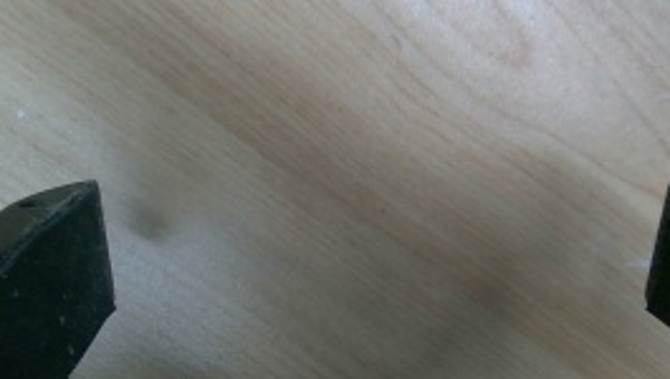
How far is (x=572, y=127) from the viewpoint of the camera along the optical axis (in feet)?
0.319

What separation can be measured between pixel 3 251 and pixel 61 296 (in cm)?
1.1

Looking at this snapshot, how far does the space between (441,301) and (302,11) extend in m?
0.060

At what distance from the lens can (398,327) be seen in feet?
0.358

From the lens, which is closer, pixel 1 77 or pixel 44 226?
pixel 44 226

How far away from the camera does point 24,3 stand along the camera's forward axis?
9.2cm

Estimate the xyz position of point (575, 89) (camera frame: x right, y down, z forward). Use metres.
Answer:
(0.042, -0.018, 0.096)

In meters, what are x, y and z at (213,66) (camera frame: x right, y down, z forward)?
(-0.021, -0.021, 0.095)

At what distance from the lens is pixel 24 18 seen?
9.2cm

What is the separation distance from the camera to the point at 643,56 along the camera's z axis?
0.309 feet

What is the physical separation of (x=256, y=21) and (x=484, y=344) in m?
0.076

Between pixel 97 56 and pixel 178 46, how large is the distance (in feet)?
0.046

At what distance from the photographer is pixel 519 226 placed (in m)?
0.102

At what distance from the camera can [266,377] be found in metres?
0.111

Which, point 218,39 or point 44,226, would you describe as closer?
point 44,226

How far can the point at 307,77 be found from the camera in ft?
0.312

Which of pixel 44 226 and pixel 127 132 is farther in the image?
pixel 127 132

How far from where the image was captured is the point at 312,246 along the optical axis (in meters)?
0.104

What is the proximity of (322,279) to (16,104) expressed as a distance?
2.46 inches

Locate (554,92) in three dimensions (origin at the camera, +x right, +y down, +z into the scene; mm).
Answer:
(39, -17, 96)

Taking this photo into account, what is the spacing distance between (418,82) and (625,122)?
3.8cm
